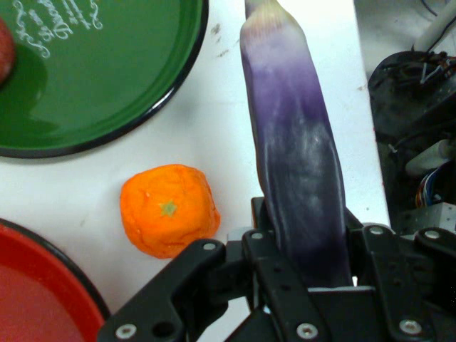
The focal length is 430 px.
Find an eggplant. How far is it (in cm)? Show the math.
Location: (295, 179)
Endpoints: (256, 148), (333, 137)
Apparent size = √((333 − 256)² + (148 − 137)²) = 78 px
Physical size ≈ 2.9 cm
Distance from the camera = focal length × physical size ÷ apparent size = 430 × 2.9 ÷ 78 = 16.0 cm
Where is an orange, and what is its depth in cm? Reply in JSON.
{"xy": [169, 210], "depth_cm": 24.9}
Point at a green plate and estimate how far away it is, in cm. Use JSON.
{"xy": [107, 85], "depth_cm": 31.2}
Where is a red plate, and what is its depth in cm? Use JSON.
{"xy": [42, 292], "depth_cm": 28.0}
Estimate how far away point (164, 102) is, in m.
0.286
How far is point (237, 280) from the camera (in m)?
0.143
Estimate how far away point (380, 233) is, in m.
0.142
